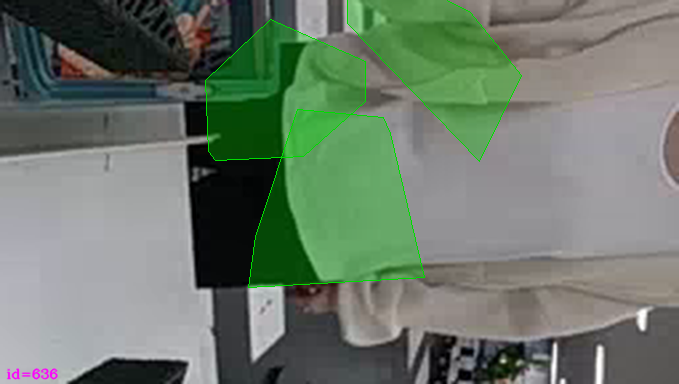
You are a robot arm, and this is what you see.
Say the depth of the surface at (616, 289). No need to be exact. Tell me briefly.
Roughly 779 mm from the viewpoint.
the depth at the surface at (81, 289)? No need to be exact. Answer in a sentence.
I'd say 528 mm.
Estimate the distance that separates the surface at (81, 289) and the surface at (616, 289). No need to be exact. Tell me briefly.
~669 mm
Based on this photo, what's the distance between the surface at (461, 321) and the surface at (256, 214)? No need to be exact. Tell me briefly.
Around 348 mm.
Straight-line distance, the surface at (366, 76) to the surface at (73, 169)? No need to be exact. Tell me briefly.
Around 392 mm.
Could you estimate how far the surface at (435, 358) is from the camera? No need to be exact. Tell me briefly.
Somewhere near 9833 mm.
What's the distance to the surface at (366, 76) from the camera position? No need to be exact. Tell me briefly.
Roughly 776 mm.
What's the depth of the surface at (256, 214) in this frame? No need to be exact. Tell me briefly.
878 mm.
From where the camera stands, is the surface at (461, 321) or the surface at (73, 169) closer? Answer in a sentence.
The surface at (73, 169) is closer.
